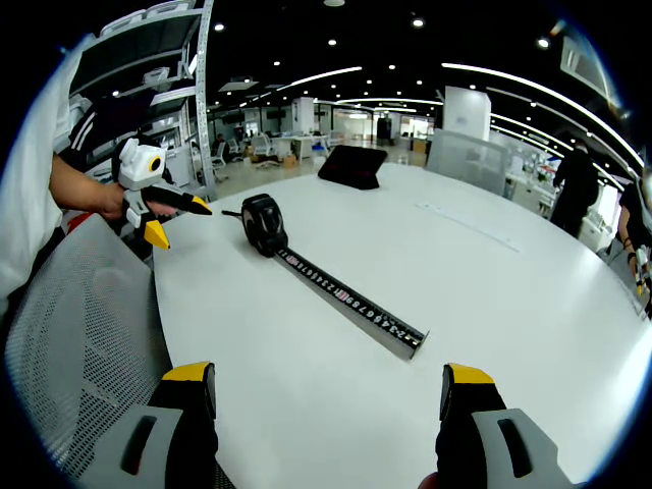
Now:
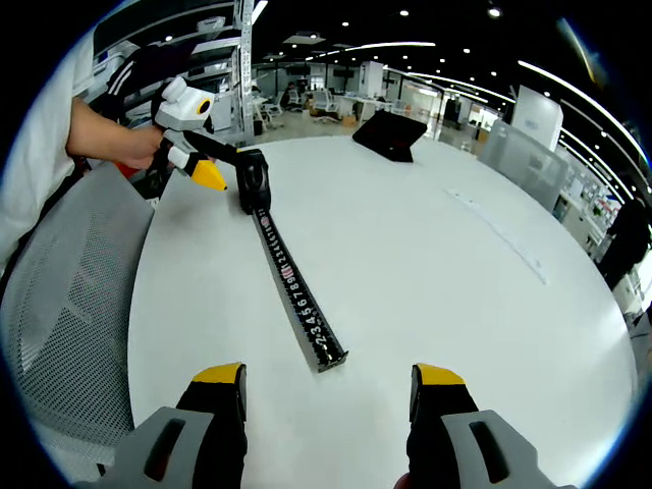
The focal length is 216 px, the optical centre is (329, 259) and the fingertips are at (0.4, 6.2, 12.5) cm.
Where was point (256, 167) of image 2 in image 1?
[273, 210]
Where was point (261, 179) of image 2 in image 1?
[278, 222]
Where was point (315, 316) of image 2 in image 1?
[387, 319]
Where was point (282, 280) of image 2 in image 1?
[342, 302]
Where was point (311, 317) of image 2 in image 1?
[384, 321]
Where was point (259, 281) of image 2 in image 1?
[315, 310]
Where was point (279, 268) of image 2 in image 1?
[333, 294]
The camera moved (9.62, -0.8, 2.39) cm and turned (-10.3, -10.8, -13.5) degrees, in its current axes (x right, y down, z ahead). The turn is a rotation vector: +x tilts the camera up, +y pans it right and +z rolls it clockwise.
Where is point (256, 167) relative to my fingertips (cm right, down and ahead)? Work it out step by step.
Match in image 1: (273, 210)
Lens distortion: too large to triangulate
Depth by eye ~ 26.2 cm
Right of the camera ~ -9.9 cm
Down from the camera ~ -12.4 cm
Offset = (right, down, depth) - fingertips = (-9.9, -12.4, 26.2) - (0.4, 6.2, 12.5) = (-10.3, -18.6, 13.7) cm
Would closing now pinch that exact spot? no
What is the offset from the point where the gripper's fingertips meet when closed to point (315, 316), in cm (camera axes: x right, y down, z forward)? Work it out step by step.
Match in image 1: (387, 319)
Lens distortion: small
Corrected for the turn = (387, 319) rotated by (10.3, 10.8, 13.5) degrees = (418, 298)
Disparity in x = 418 - 315 = 103 px
Pixels from centre = 418 - 329 = 89 px
Depth = (focal length * move right - pixels from centre * move ahead) / disparity = (216 * 9.62 - 89 * 2.39) / 103 = (2077.92 - 212.71) / 103 = 1865.21 / 103 = 18.1 cm
Right of the camera ~ -1.2 cm
Down from the camera ~ 5.0 cm
Offset = (right, down, depth) - fingertips = (-1.2, 5.0, 18.1) - (0.4, 6.2, 12.5) = (-1.6, -1.2, 5.6) cm
Would closing now pinch that exact spot? no
